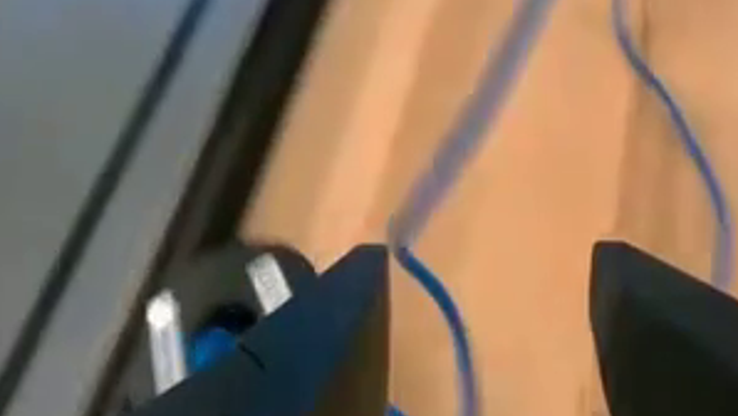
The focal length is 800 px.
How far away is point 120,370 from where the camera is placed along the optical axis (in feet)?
0.87

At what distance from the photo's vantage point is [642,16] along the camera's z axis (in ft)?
0.92

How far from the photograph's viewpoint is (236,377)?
0.07 m

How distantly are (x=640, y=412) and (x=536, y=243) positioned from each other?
0.17m

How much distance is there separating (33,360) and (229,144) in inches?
54.81

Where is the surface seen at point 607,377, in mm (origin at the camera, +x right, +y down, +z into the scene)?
(29, 20, 96)

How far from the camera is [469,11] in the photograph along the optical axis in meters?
0.32

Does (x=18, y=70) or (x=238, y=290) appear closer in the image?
(x=238, y=290)

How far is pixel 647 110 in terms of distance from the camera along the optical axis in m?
0.26

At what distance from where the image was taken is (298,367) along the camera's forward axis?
7.2cm

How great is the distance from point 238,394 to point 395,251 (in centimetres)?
20.9

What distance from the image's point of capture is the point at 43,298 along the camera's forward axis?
1.63 metres

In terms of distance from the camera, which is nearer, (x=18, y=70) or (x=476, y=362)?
(x=476, y=362)

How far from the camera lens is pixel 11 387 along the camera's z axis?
5.031 feet

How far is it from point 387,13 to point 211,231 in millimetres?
121

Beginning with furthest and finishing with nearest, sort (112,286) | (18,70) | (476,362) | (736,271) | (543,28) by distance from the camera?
(18,70) → (112,286) → (543,28) → (476,362) → (736,271)

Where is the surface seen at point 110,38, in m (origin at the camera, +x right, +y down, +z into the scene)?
(-0.666, -0.440, 2.067)
